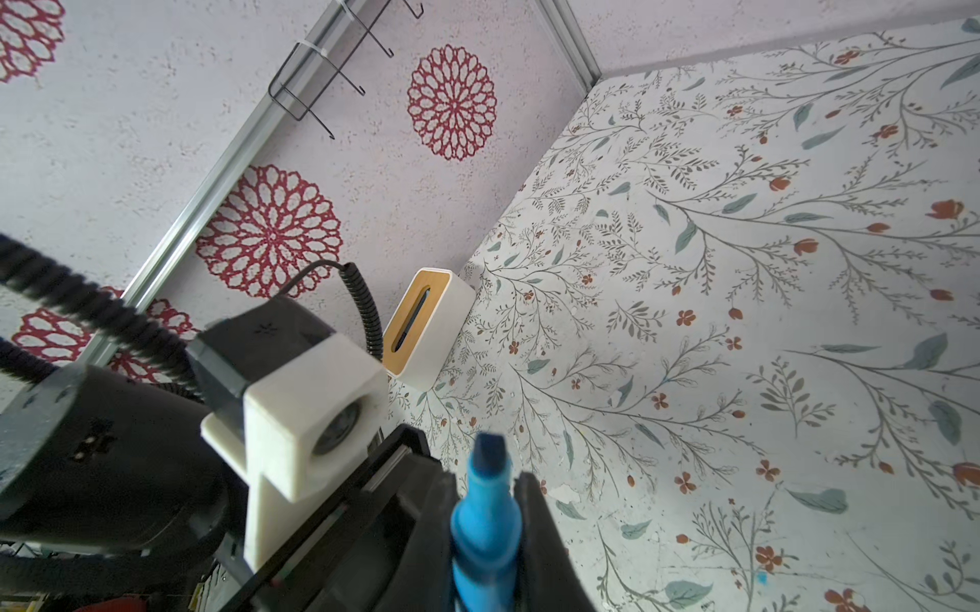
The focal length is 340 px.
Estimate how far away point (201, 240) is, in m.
0.52
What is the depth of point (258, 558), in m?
0.12
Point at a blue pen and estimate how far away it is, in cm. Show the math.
Position in the image: (486, 535)
Opposite edges: (450, 521), (521, 521)
Size in the image = 521 - 450 = 71 px
Real size ≈ 1.4 cm
Distance = focal length × real size / size in the image = 340 × 1.4 / 71 = 6.7 cm
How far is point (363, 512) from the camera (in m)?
0.13
